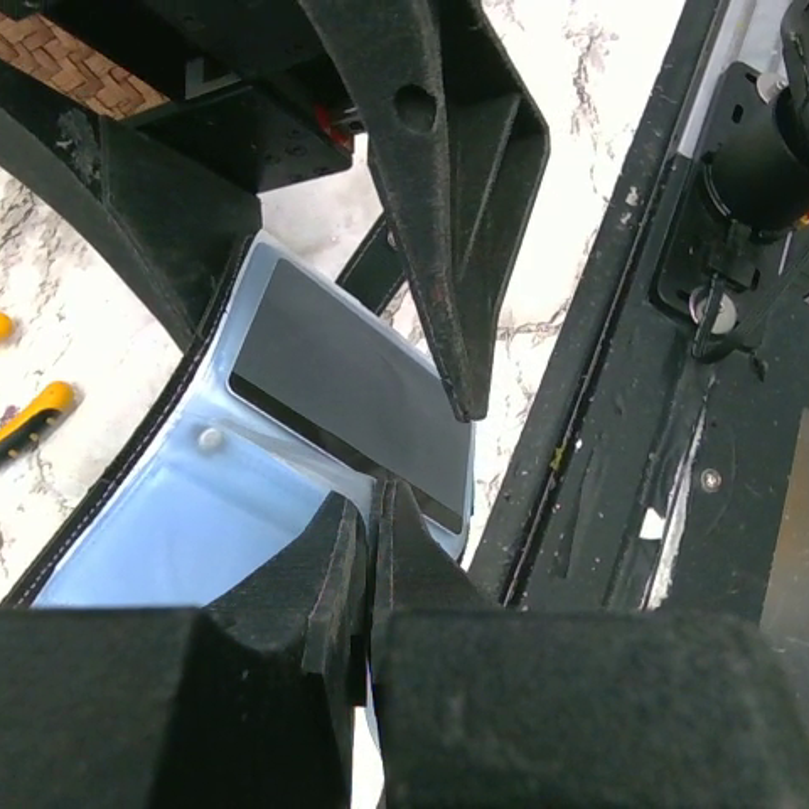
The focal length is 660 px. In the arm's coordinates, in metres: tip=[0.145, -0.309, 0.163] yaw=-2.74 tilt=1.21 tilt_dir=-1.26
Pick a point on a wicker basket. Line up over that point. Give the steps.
Wicker basket: at (34, 46)
Spot straight below the gripper: (309, 561)
Error right in the picture ≈ -0.123 m
Error up in the picture ≈ 0.190 m
Picture right, in the arm's axes = (cos(yaw), sin(yaw)) = (cos(-2.74), sin(-2.74)) = (-0.920, -0.391)
Picture up, in the arm's axes = (-sin(yaw), cos(yaw)) = (0.391, -0.920)
Move = error right × picture right + error up × picture up = -0.123 × (-0.920, -0.391) + 0.190 × (0.391, -0.920) = (0.187, -0.127) m
Target = tip + move = (0.145, -0.309) + (0.187, -0.127) = (0.332, -0.436) m
Distance to move = √(0.187² + (-0.127)²) = 0.226 m
Lined up before moving (within 0.02 m)? 0.226 ≥ 0.02, so no
